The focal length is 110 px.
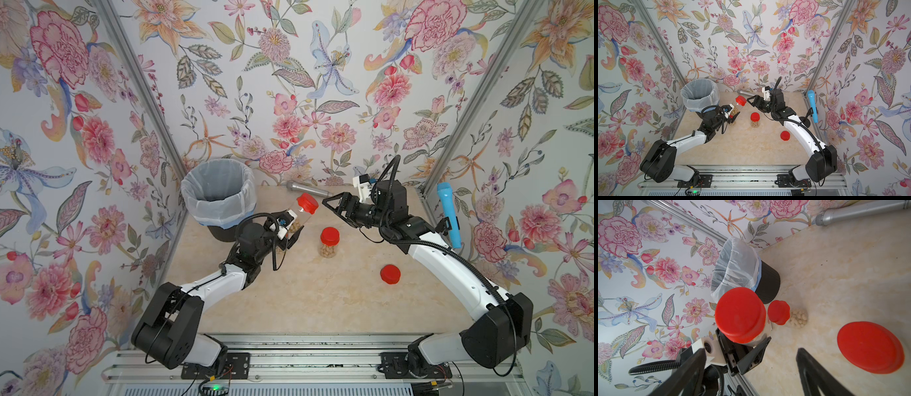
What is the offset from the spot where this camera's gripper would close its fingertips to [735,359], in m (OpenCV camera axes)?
(-0.033, 0.074, 0.129)

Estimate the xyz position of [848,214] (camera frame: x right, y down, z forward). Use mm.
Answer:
(296, -223, 329)

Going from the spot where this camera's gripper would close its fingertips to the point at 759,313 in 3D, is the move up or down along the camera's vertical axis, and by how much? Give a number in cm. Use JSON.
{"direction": "up", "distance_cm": 2.9}

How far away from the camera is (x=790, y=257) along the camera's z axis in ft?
1.70

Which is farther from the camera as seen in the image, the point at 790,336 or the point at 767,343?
the point at 790,336

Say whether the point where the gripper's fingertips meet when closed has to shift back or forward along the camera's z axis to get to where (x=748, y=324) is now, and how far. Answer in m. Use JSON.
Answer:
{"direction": "forward", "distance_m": 0.030}

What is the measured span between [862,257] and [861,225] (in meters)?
0.10

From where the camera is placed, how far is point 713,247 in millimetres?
724

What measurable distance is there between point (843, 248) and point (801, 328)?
0.27 metres

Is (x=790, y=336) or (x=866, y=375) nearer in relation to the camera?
(x=866, y=375)

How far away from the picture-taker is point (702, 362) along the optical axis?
3.57 inches

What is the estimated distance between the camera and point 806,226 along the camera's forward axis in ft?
1.56

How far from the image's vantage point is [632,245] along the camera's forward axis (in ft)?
1.72

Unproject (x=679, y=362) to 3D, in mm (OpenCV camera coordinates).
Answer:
(-127, 114, 194)

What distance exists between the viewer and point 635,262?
1.739ft

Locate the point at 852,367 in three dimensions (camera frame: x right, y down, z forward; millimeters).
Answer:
(242, 164, 260)

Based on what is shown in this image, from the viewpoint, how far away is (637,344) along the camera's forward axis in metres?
0.54

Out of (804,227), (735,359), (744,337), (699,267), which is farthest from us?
(699,267)

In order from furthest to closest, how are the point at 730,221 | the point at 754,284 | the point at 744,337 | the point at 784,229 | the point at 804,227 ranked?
the point at 730,221, the point at 784,229, the point at 804,227, the point at 754,284, the point at 744,337

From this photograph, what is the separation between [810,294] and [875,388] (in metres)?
0.25

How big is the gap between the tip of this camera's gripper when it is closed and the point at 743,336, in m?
0.03

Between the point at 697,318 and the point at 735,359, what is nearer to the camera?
the point at 735,359

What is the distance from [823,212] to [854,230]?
4.47 inches

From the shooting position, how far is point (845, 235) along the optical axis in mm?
344

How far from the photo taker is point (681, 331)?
25.30 inches

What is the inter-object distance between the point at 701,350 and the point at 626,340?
72.1cm

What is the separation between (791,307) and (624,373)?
83.0cm
